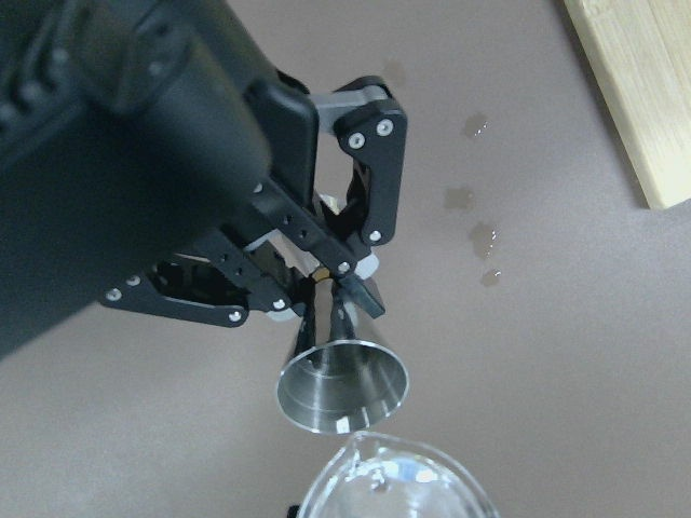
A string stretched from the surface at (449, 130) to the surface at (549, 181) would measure 3.1 inches.
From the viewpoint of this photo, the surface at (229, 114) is 3.0 inches away.
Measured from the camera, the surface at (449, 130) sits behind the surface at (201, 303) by 6.1 inches.
